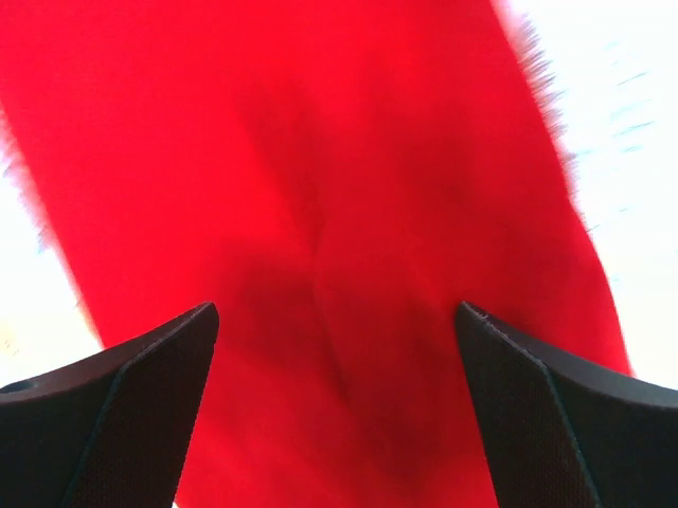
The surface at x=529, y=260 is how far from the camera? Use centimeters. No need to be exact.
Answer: 14 cm
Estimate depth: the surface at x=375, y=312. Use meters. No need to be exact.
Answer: 0.16 m
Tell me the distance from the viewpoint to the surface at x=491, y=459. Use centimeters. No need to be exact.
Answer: 12 cm
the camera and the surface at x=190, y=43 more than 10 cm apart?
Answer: yes
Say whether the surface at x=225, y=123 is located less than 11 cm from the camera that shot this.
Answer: no
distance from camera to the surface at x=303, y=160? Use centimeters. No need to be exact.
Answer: 16 cm
